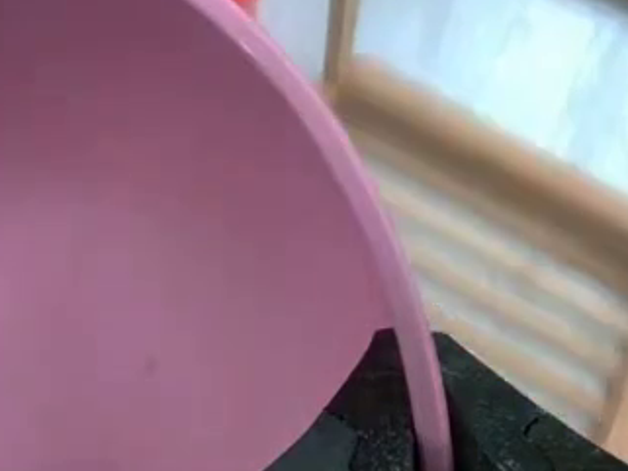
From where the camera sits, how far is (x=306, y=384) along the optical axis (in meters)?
0.120

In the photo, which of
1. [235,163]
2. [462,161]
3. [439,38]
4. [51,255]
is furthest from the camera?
[439,38]

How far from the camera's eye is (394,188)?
1.284 feet

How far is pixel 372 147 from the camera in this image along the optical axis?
0.404 meters

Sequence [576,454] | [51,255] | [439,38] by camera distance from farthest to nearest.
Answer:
[439,38], [51,255], [576,454]

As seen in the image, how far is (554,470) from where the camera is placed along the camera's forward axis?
0.059 m

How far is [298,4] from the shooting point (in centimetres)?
47.4

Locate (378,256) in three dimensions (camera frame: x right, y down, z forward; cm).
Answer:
(0.8, 0.3, 8.2)

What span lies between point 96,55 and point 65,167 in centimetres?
2.8

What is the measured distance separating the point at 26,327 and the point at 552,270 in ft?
1.019

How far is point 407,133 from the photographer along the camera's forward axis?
406 mm

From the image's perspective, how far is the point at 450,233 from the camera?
1.251 feet

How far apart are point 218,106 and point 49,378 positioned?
7.6cm

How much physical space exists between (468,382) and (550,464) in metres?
0.022

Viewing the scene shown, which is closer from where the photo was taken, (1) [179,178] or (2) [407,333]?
(2) [407,333]

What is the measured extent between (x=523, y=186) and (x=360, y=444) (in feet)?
1.154

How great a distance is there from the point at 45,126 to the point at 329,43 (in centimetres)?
27.6

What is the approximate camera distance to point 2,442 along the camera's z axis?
5.74 inches

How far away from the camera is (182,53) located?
0.108 m

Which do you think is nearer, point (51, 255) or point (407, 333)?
point (407, 333)

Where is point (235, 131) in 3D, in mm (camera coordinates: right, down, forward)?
(-14, -18, 114)

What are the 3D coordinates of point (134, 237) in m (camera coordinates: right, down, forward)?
(-0.037, 0.000, 0.135)

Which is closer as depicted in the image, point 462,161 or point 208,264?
point 208,264
